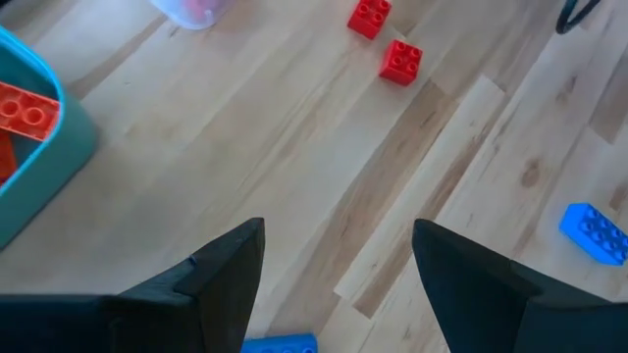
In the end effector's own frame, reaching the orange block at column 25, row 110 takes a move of 9.1 in left, 0.9 in up and 5.6 in forward.
